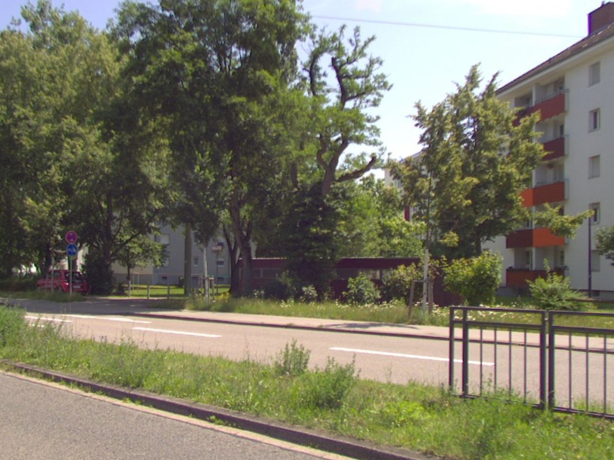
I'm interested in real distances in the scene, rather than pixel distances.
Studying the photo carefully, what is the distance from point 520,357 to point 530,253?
3492 cm

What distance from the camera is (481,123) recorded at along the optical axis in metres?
27.8

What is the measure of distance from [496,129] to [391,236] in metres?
43.1

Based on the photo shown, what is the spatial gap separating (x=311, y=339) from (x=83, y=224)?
2019 cm

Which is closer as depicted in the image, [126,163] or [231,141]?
[231,141]

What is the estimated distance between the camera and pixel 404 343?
12.5 m

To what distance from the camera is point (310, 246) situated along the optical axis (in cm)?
2672

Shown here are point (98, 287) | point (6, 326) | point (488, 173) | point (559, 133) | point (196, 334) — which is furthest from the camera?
point (559, 133)

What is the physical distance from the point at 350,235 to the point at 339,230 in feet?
21.4

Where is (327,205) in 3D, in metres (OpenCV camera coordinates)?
(0.87, -1.03, 26.75)

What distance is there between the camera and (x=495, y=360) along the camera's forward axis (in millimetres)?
10036

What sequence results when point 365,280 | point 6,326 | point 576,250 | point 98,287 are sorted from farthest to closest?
point 576,250 > point 98,287 > point 365,280 > point 6,326

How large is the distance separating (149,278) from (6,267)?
89.8 feet

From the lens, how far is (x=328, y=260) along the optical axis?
26.7 m

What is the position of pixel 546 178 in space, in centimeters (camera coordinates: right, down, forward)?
(1555, -325, 4116)

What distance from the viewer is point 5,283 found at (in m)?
39.5

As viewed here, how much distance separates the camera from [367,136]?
26118mm

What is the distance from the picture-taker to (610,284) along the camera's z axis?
34785 millimetres

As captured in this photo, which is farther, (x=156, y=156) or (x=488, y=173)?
(x=156, y=156)

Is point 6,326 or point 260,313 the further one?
point 260,313

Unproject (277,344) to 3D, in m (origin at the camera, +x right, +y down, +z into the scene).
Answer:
(-0.60, 2.22, 11.72)

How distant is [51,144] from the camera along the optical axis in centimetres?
3255

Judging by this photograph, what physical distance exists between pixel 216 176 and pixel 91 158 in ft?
37.3
